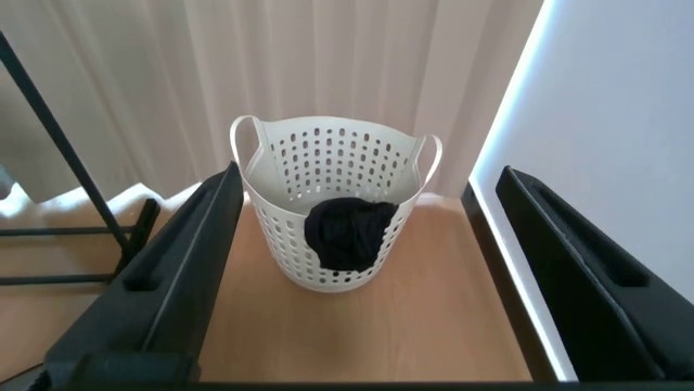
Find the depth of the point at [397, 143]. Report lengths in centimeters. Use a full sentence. The camera is separated from the point at [397, 143] by 89.8 cm.
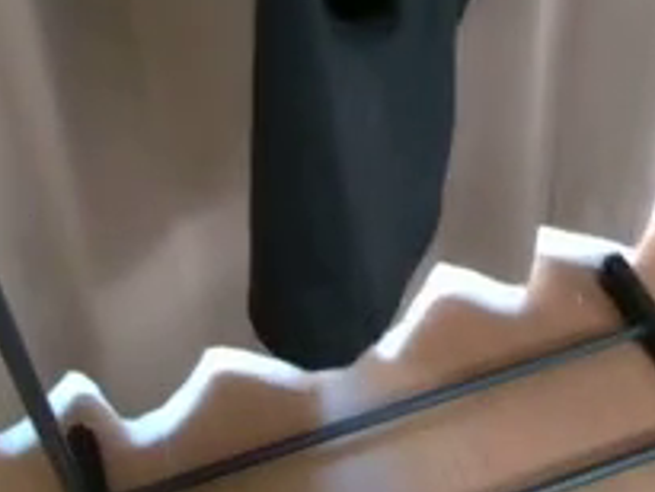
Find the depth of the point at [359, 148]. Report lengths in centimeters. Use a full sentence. The camera is separated from the point at [359, 148] by 62.1 cm.
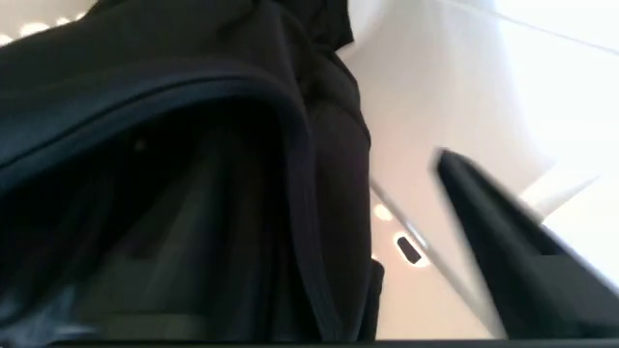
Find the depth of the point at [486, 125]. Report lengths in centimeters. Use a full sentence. The camera is separated from the point at [486, 125] by 21.0 cm.
